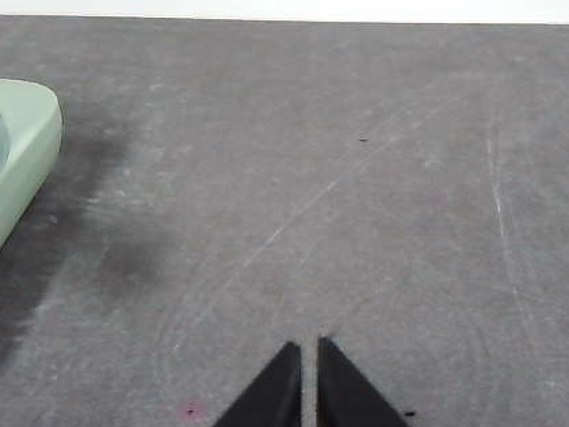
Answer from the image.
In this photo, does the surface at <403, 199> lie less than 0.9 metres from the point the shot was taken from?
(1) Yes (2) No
1
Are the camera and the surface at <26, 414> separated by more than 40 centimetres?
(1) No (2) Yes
1
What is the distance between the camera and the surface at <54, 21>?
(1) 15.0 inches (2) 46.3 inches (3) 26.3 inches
3
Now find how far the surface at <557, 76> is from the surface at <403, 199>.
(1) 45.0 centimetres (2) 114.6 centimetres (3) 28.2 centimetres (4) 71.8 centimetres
3
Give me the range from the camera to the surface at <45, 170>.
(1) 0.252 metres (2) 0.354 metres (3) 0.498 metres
2
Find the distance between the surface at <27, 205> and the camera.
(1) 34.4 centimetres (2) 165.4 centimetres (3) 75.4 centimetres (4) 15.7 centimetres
1
